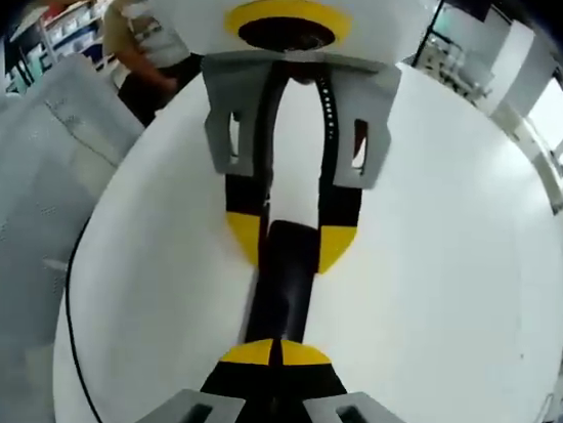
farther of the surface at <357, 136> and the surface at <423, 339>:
The surface at <423, 339>.
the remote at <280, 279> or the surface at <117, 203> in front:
The remote at <280, 279>.
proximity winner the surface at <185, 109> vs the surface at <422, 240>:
The surface at <422, 240>.
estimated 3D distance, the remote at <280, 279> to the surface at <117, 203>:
17.5 centimetres.
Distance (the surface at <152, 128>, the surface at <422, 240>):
32.5 centimetres.
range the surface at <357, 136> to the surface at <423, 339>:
17.3 centimetres.
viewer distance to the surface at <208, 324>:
13.2 centimetres.
